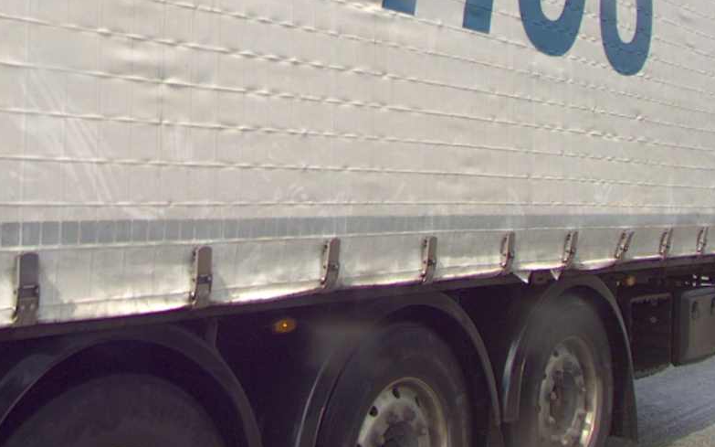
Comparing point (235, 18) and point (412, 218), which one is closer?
point (235, 18)

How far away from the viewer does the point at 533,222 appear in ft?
12.8

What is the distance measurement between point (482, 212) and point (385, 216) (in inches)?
23.8

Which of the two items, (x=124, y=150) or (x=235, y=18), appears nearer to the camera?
(x=124, y=150)

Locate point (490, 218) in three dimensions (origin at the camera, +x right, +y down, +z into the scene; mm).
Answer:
(468, -24, 3479)

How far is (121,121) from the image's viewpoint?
2087mm

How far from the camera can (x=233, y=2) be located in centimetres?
245

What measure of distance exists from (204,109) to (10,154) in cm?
67

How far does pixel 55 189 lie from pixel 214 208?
1.73ft

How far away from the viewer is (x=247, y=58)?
2524mm

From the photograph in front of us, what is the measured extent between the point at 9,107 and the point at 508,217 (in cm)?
211

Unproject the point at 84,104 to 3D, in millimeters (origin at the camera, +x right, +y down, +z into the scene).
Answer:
(-642, -270, 2078)

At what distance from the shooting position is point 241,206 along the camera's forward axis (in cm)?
236

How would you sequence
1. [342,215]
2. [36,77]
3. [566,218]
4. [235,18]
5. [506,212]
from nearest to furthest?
[36,77], [235,18], [342,215], [506,212], [566,218]

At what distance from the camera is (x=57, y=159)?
1.96 meters

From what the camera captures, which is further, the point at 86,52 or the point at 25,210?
the point at 86,52

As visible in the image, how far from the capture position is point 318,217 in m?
2.68

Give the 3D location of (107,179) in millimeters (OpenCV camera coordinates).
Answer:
(-596, -100, 2120)

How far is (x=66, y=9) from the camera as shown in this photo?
6.38ft

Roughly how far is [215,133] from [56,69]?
593 mm

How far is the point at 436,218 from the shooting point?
322 cm

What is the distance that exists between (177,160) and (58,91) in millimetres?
442

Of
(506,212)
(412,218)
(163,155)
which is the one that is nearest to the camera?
(163,155)
